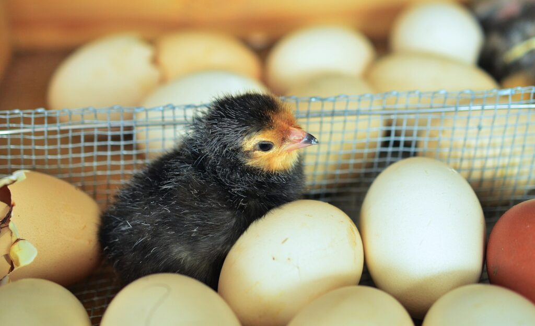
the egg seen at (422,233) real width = 4.4 centimeters
